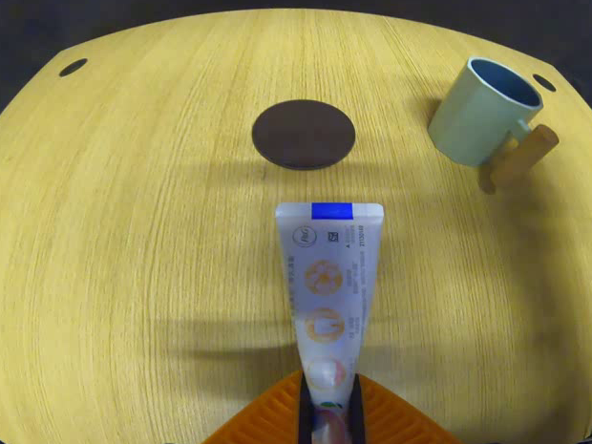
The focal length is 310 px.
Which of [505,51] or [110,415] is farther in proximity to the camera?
[505,51]

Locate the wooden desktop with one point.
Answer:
(99,261)

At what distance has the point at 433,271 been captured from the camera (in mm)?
208

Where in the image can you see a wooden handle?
(520, 156)

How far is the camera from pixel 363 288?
100 mm

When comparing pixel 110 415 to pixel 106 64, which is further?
pixel 106 64

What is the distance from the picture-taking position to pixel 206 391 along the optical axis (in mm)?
168

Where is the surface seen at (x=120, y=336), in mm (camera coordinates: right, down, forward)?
(-132, 91, 184)

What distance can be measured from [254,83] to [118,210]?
0.21m

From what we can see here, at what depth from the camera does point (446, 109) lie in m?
0.24

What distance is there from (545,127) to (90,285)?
37.6 centimetres

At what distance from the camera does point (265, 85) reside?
0.31 meters

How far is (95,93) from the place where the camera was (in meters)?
0.32

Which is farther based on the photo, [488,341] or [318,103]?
[318,103]

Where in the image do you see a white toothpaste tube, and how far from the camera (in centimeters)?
[330, 279], 10.0 centimeters

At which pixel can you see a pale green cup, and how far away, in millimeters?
(482, 120), 208 millimeters

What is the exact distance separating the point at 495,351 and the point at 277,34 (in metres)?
0.51

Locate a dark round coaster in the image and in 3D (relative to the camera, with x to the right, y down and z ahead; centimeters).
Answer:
[304, 135], at (0.6, -8.9, 26.6)

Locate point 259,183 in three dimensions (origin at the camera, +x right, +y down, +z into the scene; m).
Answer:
(-0.030, -0.035, 0.243)

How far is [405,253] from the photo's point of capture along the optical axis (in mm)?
215

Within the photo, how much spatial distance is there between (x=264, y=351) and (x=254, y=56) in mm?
375

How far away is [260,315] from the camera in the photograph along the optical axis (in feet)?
0.64
